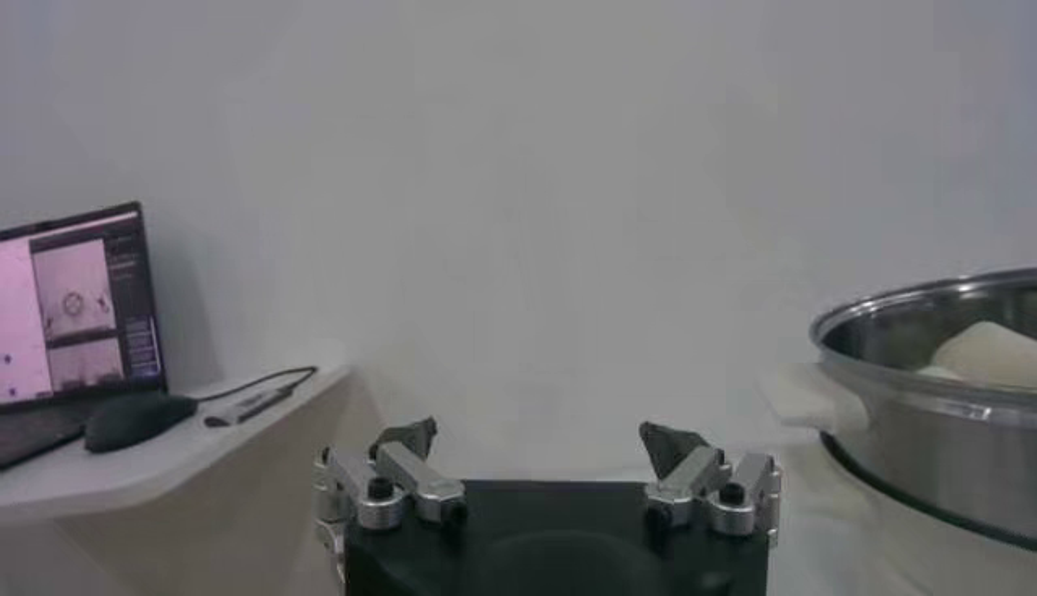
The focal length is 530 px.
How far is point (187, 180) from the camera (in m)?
0.725
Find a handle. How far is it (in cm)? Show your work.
Position in the image: (812, 402)
Edge pixels: (760, 388), (864, 405)
Size in the image = √((864 − 760)² + (405 − 388)²) = 105 px
Actual size ≈ 6.3 cm
Depth = focal length × actual size / size in the image = 530 × 6.3 / 105 = 31.8 cm
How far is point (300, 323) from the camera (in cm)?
73.0
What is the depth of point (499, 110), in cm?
65.5
